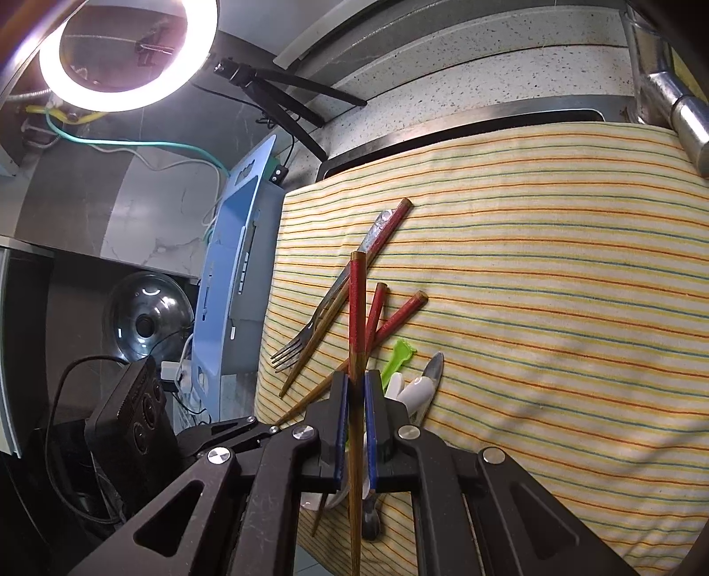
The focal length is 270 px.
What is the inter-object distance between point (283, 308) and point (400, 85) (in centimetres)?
32.5

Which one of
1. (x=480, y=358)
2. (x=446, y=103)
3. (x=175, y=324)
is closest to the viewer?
(x=480, y=358)

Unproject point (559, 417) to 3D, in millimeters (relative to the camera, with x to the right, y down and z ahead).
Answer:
(99, 53, 98)

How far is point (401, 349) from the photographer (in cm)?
17.6

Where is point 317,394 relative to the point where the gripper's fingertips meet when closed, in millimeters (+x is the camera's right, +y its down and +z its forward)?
(-34, 37, 96)

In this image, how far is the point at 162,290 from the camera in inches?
25.89

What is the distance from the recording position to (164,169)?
48.8cm

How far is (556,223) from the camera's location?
0.112 m

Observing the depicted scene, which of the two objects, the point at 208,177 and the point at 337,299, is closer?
the point at 337,299

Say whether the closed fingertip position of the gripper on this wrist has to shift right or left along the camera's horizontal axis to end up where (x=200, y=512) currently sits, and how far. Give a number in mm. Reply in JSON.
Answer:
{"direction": "left", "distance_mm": 38}

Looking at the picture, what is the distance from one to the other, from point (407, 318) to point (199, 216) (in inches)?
24.98

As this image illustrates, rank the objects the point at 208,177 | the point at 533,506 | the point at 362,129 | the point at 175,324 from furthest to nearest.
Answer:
the point at 175,324
the point at 208,177
the point at 362,129
the point at 533,506

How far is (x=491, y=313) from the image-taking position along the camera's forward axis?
0.447 feet

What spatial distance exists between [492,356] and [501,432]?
0.042m

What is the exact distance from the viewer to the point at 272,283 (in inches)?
12.39

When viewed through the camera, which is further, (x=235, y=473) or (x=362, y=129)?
(x=362, y=129)

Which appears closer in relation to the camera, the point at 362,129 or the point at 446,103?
the point at 446,103

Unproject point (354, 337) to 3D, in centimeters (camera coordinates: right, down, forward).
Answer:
(-0.1, 1.3, 12.5)

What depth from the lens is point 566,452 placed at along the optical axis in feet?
0.295

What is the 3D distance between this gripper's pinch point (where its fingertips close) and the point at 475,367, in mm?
65

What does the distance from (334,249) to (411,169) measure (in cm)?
9.8

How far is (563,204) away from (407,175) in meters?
0.121

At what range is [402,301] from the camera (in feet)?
0.599

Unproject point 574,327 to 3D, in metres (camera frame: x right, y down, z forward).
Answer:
(0.106, 0.009, 0.102)

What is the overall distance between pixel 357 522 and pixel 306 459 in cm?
8.8

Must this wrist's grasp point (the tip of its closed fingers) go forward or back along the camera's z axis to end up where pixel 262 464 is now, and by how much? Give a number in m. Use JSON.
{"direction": "back", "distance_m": 0.066}

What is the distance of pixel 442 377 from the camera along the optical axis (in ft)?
0.502
